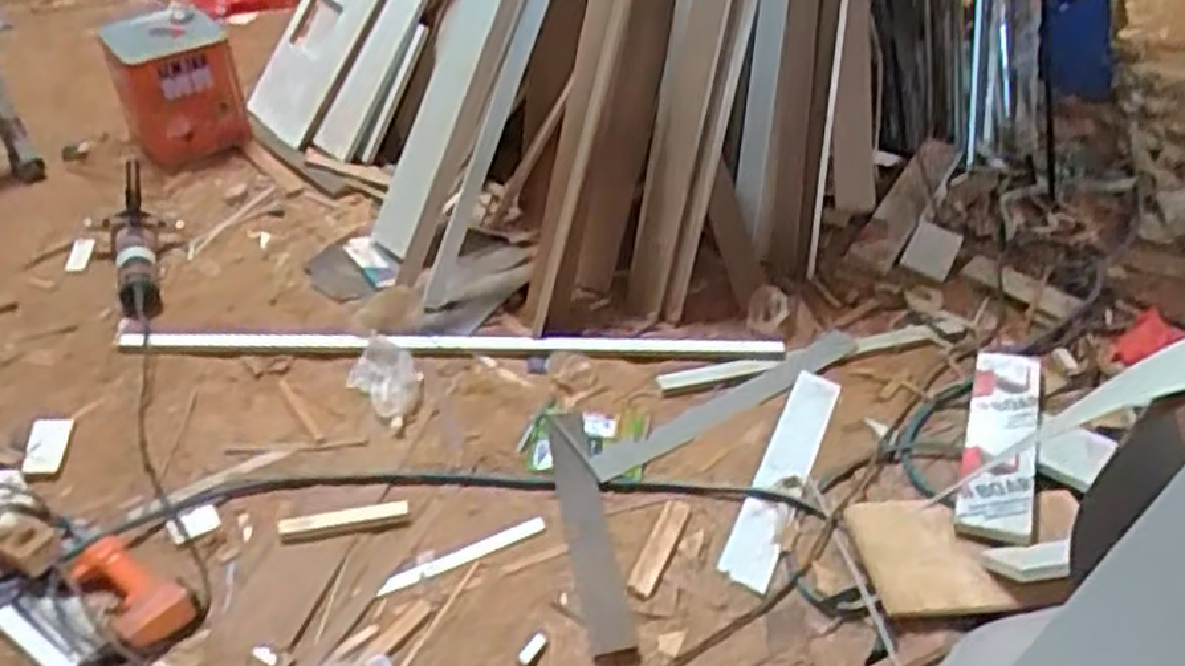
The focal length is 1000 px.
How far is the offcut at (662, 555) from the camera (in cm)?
154.4
